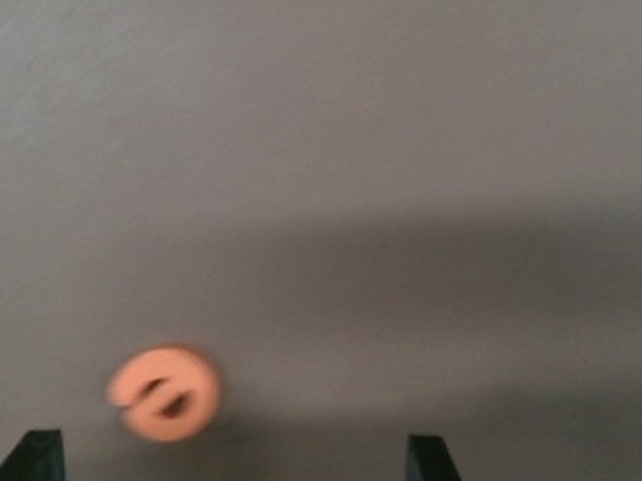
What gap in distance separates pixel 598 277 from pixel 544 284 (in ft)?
0.049

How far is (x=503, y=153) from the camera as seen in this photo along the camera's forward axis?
205 millimetres

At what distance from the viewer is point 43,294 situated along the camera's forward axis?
0.205 meters

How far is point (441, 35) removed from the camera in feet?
0.657

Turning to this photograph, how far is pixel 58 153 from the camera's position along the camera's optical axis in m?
0.200

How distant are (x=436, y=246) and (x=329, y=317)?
0.115 ft

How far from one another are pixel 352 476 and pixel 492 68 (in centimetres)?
11.9

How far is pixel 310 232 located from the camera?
20.5 cm

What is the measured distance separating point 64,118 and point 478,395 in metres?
0.137

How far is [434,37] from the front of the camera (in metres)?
0.200

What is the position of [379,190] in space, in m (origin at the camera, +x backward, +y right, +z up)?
(-0.205, 0.016, 0.014)

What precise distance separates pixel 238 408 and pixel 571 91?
0.126 metres

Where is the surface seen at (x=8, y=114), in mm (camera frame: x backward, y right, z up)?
(-198, -85, 34)

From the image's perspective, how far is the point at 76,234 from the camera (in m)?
0.203

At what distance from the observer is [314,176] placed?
0.668 ft

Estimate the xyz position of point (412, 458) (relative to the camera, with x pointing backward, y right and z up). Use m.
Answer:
(-0.144, 0.017, -0.041)

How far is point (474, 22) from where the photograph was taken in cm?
20.0
